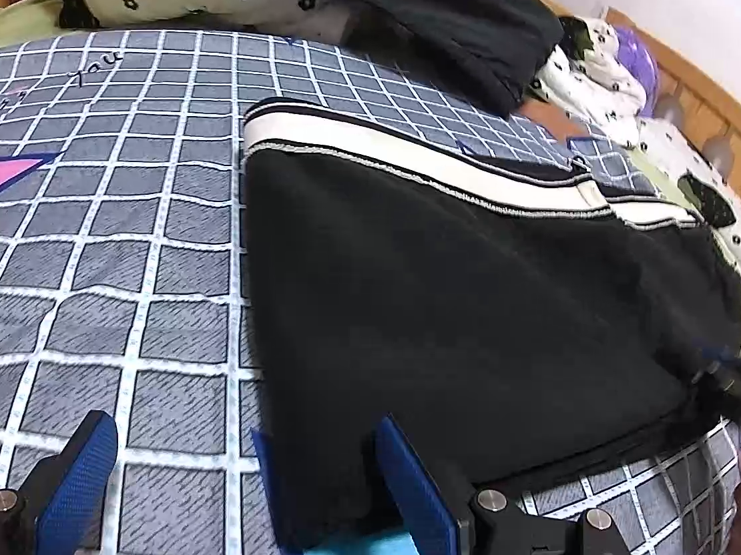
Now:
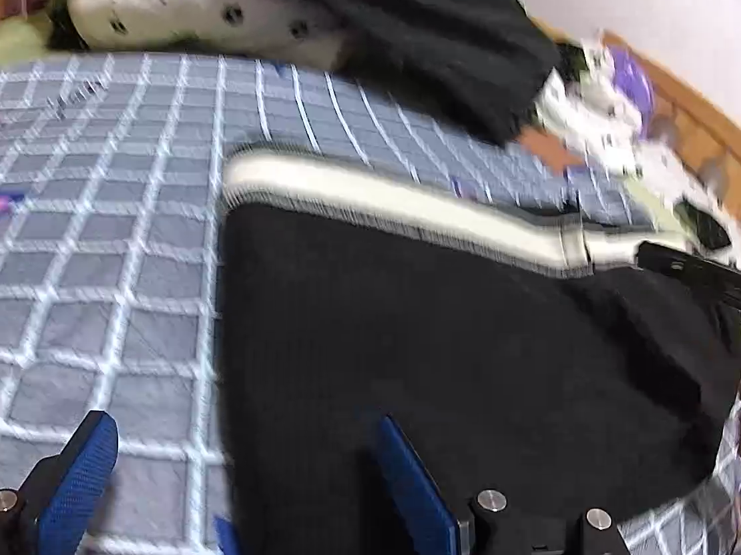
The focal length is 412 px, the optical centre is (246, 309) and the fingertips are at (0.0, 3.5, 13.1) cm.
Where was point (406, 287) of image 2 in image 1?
[418, 227]
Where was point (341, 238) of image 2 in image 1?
[356, 186]
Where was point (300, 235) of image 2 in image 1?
[317, 180]
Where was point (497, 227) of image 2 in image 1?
[503, 182]
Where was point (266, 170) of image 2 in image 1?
[282, 121]
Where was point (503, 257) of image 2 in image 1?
[507, 209]
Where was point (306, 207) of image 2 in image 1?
[322, 154]
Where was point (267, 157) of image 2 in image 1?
[282, 110]
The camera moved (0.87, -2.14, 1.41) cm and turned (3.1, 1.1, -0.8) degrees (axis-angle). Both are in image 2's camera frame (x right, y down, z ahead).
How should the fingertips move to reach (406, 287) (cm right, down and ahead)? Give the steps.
In image 1: (418, 227)
Lens distortion: too large to triangulate
Depth by eye ≈ 19.3 cm
Right of the camera ≈ 7.9 cm
Down from the camera ≈ -1.1 cm
From the fingertips = (right, down, depth) - fingertips = (7.9, -1.1, 19.3) - (0.0, 3.5, 13.1) = (7.9, -4.6, 6.2) cm
Is that point where the fingertips would close? no
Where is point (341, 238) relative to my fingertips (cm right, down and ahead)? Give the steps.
In image 1: (356, 186)
Lens distortion: too large to triangulate
Depth by eye ≈ 20.5 cm
Right of the camera ≈ 4.9 cm
Down from the camera ≈ -3.6 cm
From the fingertips = (right, down, depth) - fingertips = (4.9, -3.6, 20.5) - (0.0, 3.5, 13.1) = (4.9, -7.1, 7.4) cm
Is that point where the fingertips would close? no
